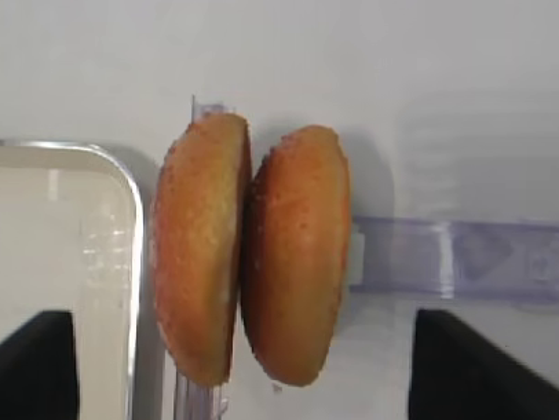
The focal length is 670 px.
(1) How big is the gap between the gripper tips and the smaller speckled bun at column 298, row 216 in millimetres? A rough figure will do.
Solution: My estimate: 91 mm.
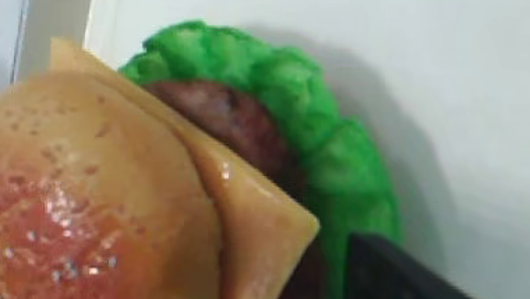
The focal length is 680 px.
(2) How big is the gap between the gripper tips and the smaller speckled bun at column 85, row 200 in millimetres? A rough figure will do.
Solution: My estimate: 35 mm.
